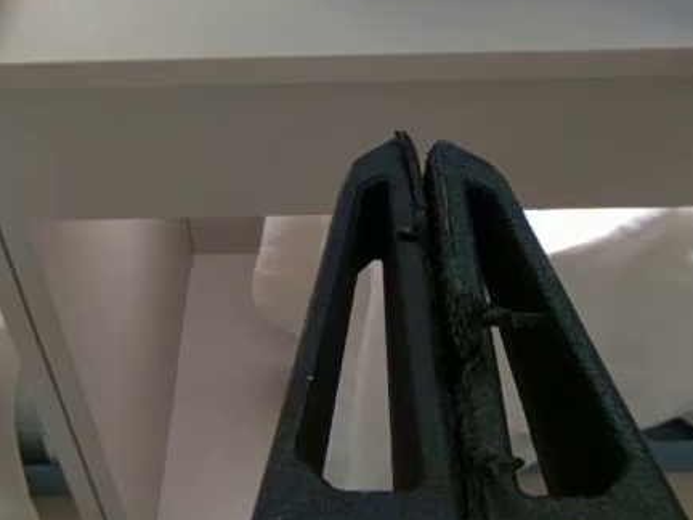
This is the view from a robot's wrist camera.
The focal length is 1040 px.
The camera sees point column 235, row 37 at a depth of 445 mm.
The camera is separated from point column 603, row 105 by 456 mm.
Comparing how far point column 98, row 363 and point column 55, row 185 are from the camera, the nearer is point column 55, row 185.
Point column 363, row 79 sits 443 mm from the camera.
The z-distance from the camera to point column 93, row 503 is 723 mm.
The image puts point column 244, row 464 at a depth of 870 mm.
